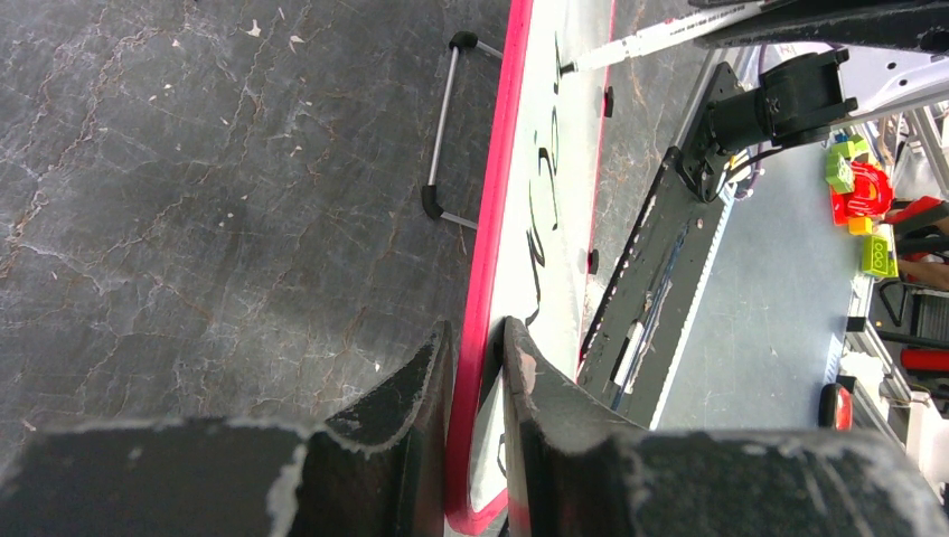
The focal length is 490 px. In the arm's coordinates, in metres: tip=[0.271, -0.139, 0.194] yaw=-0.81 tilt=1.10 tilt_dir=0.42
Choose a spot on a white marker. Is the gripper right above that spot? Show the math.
White marker: at (667, 34)
Going straight down, the gripper lands at: (318, 330)
Error right in the picture ≈ 0.083 m
Error up in the picture ≈ 0.117 m
Picture right, in the arm's axes = (cos(yaw), sin(yaw)) = (cos(-0.81), sin(-0.81)) = (0.689, -0.724)
Picture up, in the arm's axes = (-sin(yaw), cos(yaw)) = (0.724, 0.689)
Move = error right × picture right + error up × picture up = 0.083 × (0.689, -0.724) + 0.117 × (0.724, 0.689) = (0.142, 0.021) m
Target = tip + move = (0.271, -0.139) + (0.142, 0.021) = (0.413, -0.118) m
Distance to move = √(0.142² + 0.021²) = 0.144 m
Lined up (within 0.02 m)? 0.144 ≥ 0.02, so no
